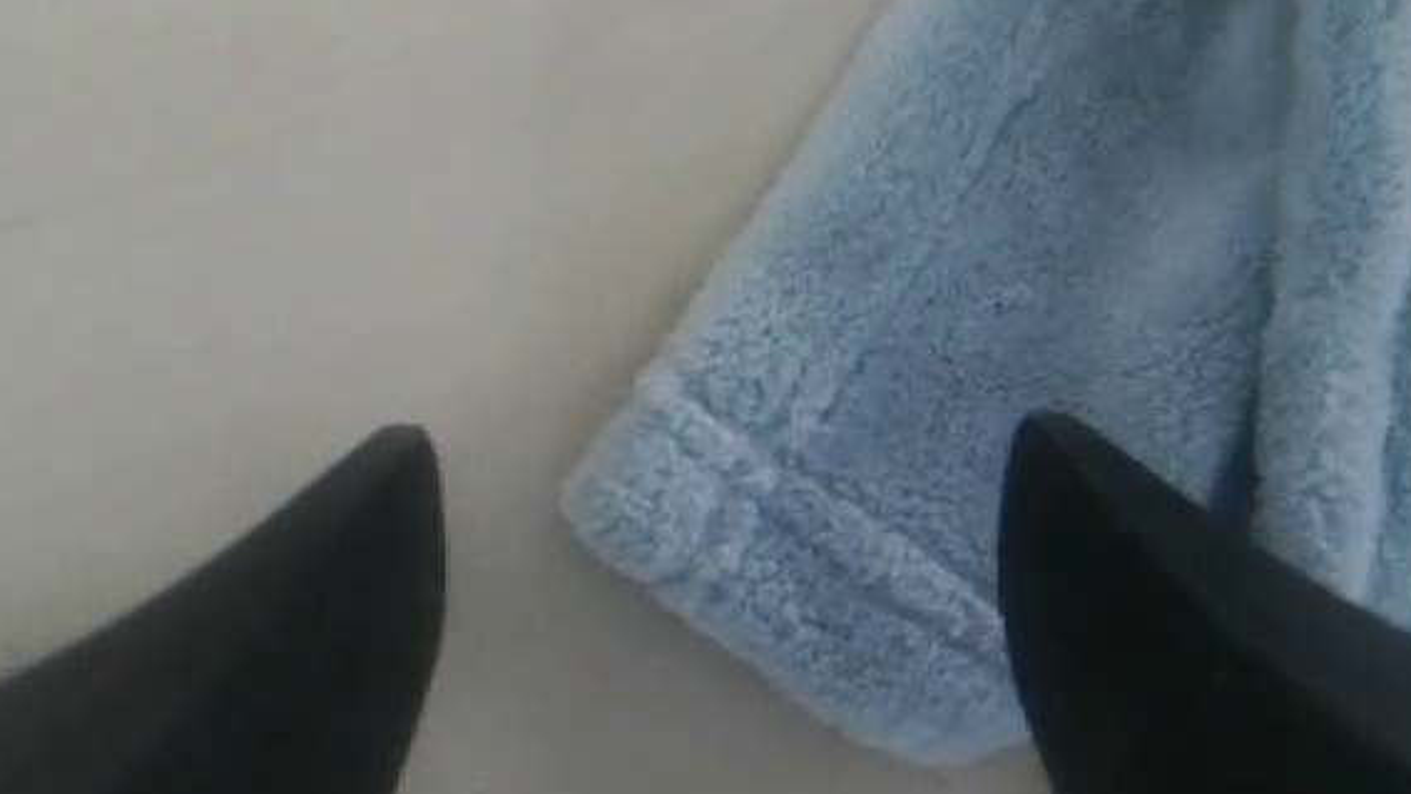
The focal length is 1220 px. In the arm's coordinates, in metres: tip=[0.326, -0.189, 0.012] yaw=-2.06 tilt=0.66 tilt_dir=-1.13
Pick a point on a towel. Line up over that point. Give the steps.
Towel: at (1163, 170)
Spot straight below the gripper: (647, 545)
Error right in the picture ≈ 0.077 m
Error up in the picture ≈ 0.050 m
Picture right, in the arm's axes = (cos(yaw), sin(yaw)) = (cos(-2.06), sin(-2.06)) = (-0.470, -0.883)
Picture up, in the arm's axes = (-sin(yaw), cos(yaw)) = (0.883, -0.470)
Move = error right * picture right + error up * picture up = 0.077 * (-0.470, -0.883) + 0.050 * (0.883, -0.470) = (0.008, -0.091) m
Goal = tip + move = (0.326, -0.189) + (0.008, -0.091) = (0.334, -0.280) m
Distance to move = sqrt(0.008^2 + (-0.091)^2) = 0.091 m
Lined up already (within 0.02 m)? 0.091 >= 0.02, so no
